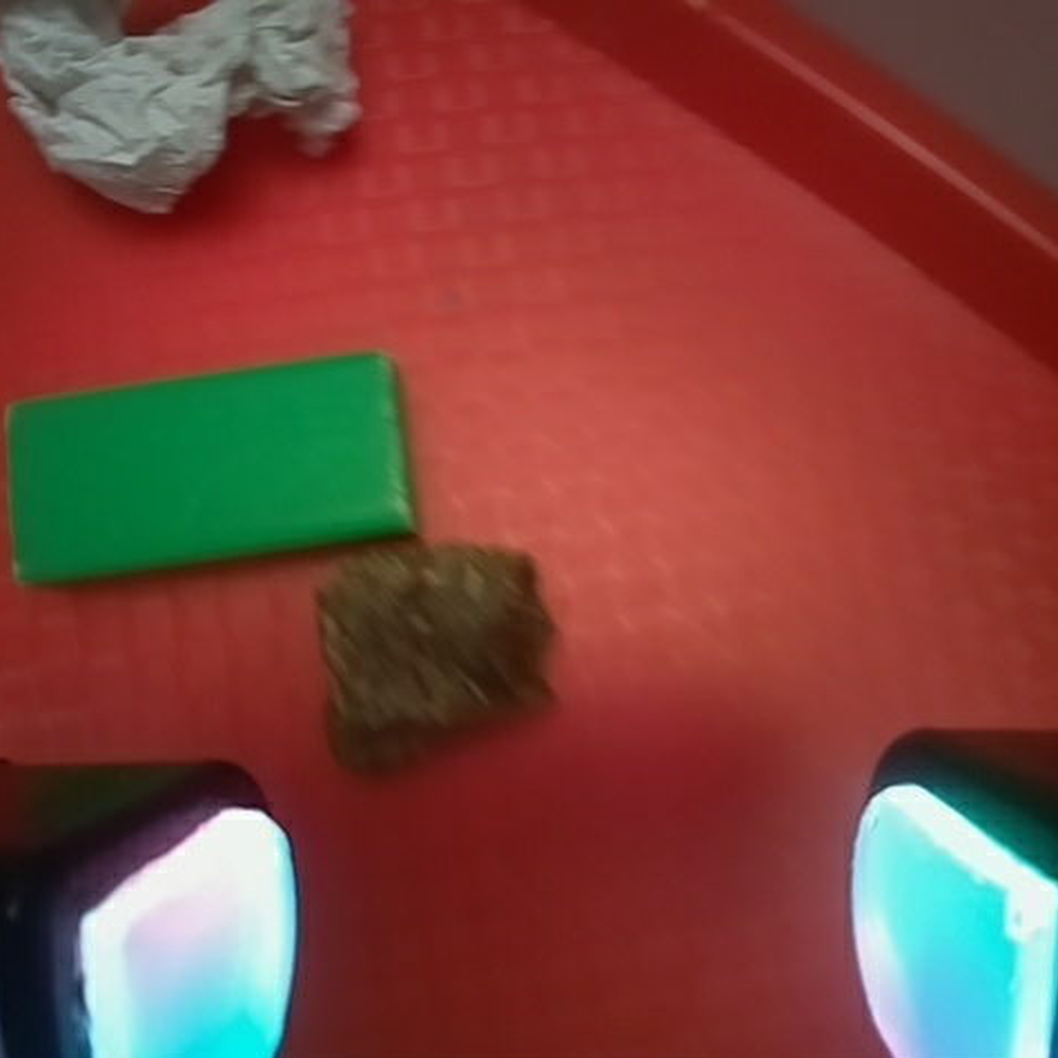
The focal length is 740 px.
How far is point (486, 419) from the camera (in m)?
0.129
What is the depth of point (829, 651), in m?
0.128
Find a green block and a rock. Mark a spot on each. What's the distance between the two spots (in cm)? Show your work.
Green block: pixel (206, 466), depth ≈ 11.4 cm
Rock: pixel (433, 651), depth ≈ 10.0 cm
Gap in the image plane ≈ 4.6 cm
Depth gap = 11.4 - 10.0 = 1.4 cm
Total distance = sqrt(gap in the image plane^2 + depth gap^2) = sqrt(4.6^2 + 1.4^2) = 4.8 cm
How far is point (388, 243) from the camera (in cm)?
13.2
